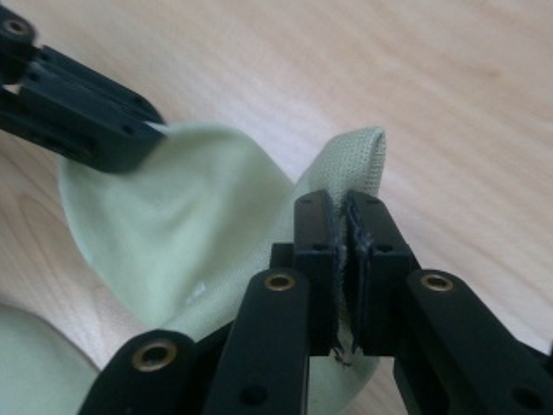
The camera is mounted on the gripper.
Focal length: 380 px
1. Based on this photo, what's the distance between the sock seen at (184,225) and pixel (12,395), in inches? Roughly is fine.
3
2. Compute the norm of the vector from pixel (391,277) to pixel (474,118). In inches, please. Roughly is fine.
6
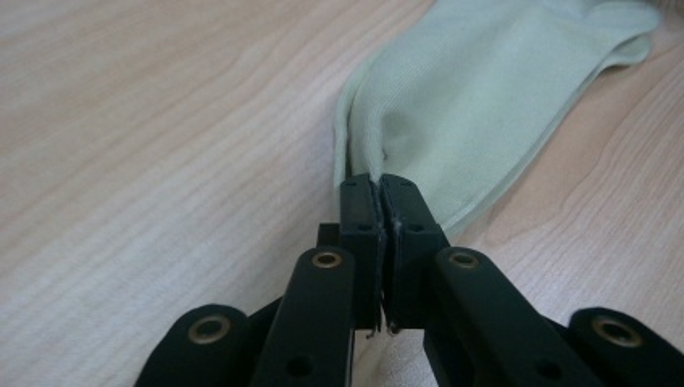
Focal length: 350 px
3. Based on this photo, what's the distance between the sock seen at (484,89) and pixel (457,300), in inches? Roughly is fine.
4
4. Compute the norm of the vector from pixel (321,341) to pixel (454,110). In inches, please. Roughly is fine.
4
